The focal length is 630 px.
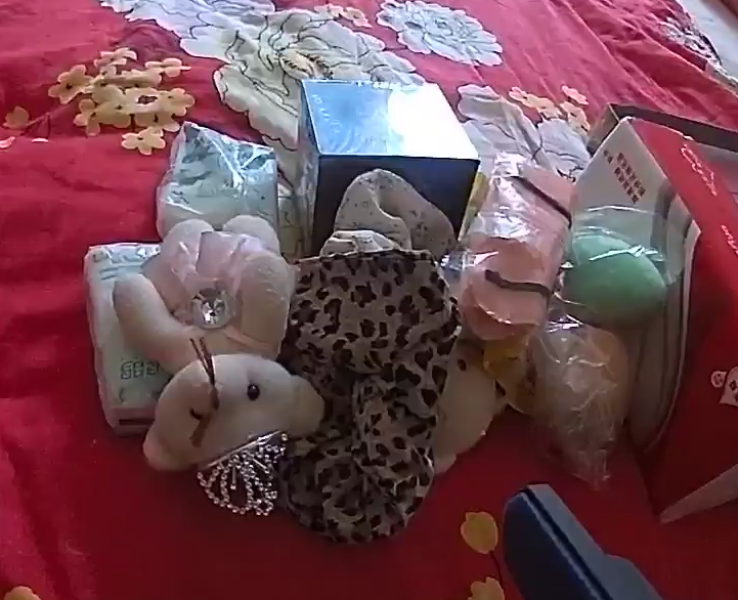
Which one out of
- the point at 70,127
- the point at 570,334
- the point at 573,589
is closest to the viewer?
the point at 573,589

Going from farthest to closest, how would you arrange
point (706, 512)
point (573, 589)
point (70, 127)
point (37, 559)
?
point (70, 127) > point (706, 512) > point (37, 559) > point (573, 589)

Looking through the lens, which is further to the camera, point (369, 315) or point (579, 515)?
point (579, 515)

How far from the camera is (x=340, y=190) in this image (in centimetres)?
27.6

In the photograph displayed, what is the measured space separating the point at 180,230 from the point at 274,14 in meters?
0.290

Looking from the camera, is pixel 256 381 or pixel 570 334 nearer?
pixel 256 381

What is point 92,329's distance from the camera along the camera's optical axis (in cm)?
23.1

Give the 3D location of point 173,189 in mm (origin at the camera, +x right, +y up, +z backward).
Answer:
(-90, 52, -279)

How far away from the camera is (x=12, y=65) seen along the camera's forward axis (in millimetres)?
334

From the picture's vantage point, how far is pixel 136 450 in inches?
8.70

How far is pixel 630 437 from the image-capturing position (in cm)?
28.6

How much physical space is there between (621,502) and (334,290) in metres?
0.166

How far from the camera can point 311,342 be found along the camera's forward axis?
0.226 m

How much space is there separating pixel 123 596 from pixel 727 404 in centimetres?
24.6

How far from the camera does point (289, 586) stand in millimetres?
207

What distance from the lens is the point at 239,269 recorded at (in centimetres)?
22.0

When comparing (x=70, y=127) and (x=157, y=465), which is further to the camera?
(x=70, y=127)

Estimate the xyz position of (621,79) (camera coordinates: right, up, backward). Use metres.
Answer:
(0.239, 0.198, -0.521)

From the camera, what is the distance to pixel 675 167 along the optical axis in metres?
0.287

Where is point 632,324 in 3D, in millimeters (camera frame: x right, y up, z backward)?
(119, -10, -265)

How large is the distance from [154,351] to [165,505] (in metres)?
0.057

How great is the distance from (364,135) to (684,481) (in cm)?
21.3

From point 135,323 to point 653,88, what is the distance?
1.736 ft
